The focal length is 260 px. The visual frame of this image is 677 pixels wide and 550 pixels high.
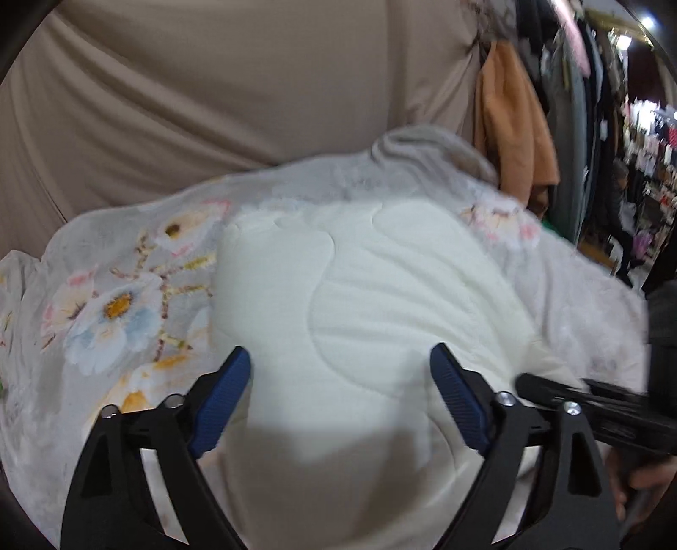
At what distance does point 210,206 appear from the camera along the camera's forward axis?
0.463m

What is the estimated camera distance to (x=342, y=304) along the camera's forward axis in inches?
6.32

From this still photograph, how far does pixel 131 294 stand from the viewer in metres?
0.321

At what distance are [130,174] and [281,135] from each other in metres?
0.381

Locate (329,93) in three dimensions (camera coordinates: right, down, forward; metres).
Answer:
(-0.019, -0.439, 0.516)

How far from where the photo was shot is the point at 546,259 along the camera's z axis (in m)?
0.343

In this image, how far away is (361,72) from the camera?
1.646 ft

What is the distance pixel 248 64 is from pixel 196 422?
60.5cm

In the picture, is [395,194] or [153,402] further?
[395,194]

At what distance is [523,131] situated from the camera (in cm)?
46.1

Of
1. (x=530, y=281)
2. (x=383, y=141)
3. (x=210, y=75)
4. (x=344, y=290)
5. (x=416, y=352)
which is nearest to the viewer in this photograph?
(x=416, y=352)

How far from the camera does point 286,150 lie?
58.8 centimetres

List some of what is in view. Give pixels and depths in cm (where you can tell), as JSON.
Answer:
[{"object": "pale grey floral blanket", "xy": [105, 304]}, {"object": "white quilted padded garment", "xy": [373, 296], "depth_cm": 16.5}, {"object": "beige draped cloth", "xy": [211, 85], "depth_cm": 38.8}]

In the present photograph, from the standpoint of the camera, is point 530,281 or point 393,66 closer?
point 530,281

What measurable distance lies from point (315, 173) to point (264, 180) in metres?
0.120

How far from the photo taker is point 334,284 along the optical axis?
17.2 cm

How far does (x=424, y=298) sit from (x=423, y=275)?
2.0cm

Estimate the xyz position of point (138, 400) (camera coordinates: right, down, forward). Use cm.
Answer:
(-20.4, 12.8, 18.8)
